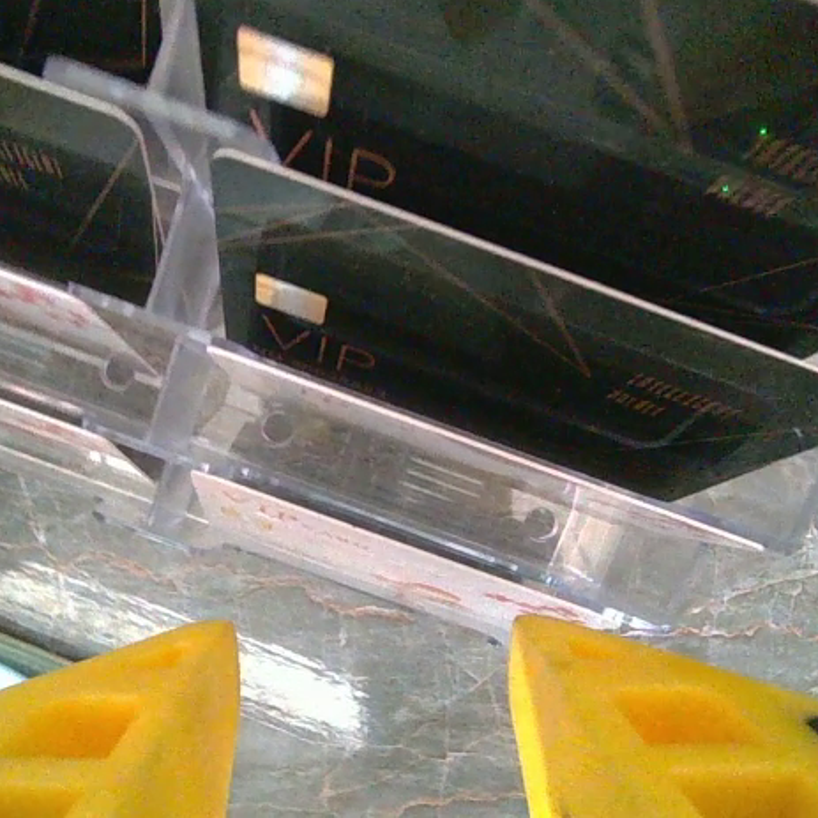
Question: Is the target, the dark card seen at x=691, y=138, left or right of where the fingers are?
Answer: Easy: right.

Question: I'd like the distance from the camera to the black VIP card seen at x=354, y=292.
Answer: Maybe 96 mm.

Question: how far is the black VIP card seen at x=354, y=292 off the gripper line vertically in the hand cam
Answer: Around 42 mm up, I think.

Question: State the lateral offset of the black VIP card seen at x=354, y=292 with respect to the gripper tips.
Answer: Just about 2 mm to the left.

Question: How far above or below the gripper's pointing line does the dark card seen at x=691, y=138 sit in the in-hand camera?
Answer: Just 65 mm up.

